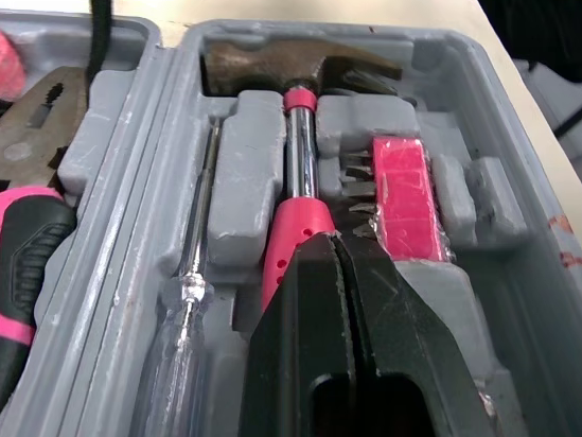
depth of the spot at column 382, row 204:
11.7 centimeters
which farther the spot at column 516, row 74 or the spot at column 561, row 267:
The spot at column 516, row 74
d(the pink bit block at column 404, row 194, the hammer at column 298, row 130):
4.1 centimeters
